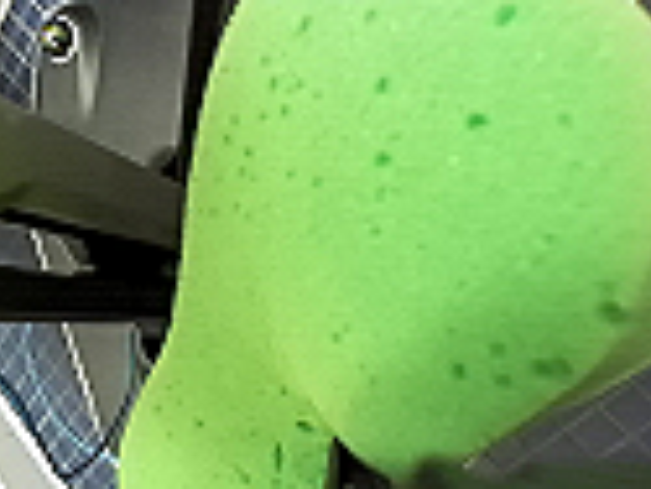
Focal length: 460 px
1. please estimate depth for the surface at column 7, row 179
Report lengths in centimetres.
14.4 cm or so.
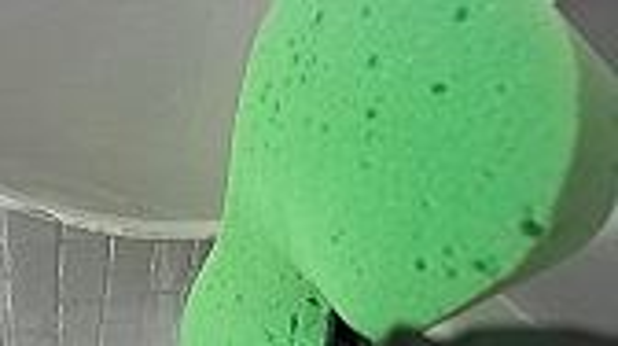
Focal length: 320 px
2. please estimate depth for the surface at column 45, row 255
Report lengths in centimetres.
57.3 cm or so.
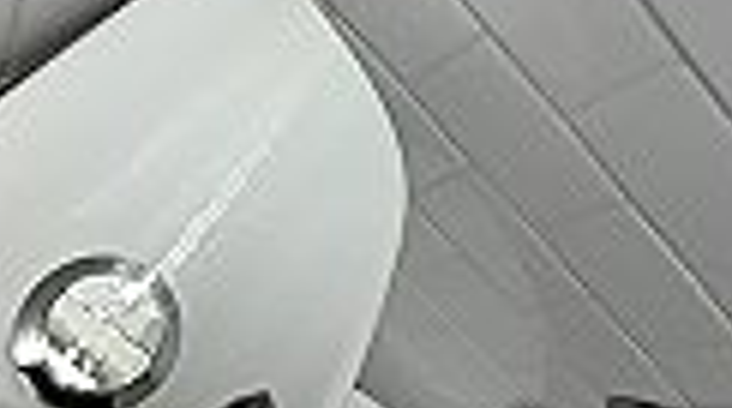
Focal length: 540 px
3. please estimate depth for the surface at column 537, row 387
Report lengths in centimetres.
56.0 cm or so.
